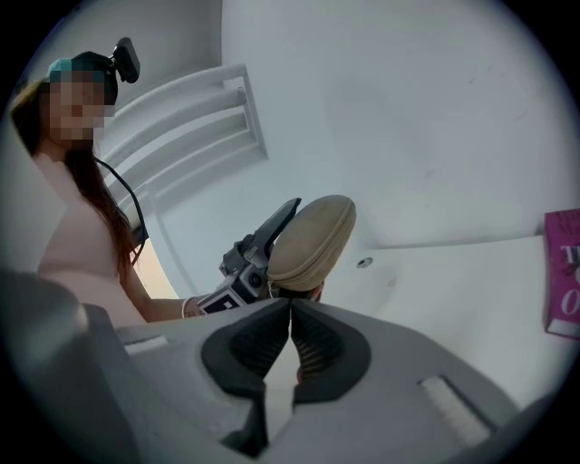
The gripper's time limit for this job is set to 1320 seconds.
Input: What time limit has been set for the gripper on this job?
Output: 1320 seconds
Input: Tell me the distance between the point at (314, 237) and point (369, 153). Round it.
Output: 0.41 meters.
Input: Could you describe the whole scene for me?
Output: A person with long hair, wearing a cap with a small camera attached, is on the left in a mostly white space. Near the middle, a grey and black gripper device is next to a tan, rounded object, and the dark jaws of another gripper are in the foreground. A purple item with white lettering is at the right edge.
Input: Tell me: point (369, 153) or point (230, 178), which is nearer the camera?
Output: Point (369, 153).
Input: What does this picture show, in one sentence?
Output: A wide-angle gripper view shows a tan rounded object beside another gripper device, with a long-haired person to the left and white walls behind.
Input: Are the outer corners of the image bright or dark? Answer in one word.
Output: Dark
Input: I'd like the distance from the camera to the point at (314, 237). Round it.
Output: 0.13 meters.
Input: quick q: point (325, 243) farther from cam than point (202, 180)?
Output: No.
